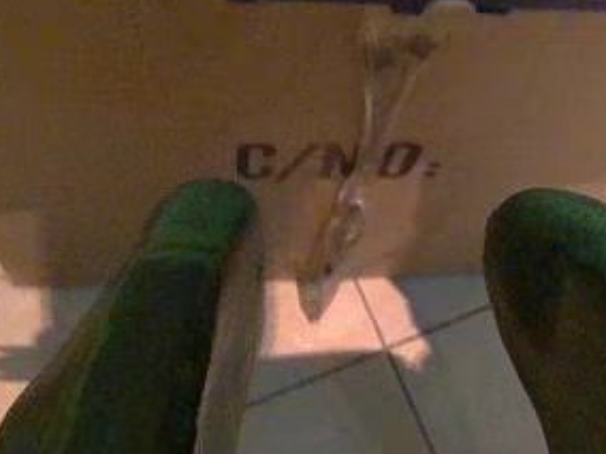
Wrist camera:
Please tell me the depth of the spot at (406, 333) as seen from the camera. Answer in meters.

Somewhere near 0.701 m.

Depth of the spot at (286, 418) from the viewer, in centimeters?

About 68.0 cm.

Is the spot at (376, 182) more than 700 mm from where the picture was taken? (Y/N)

N

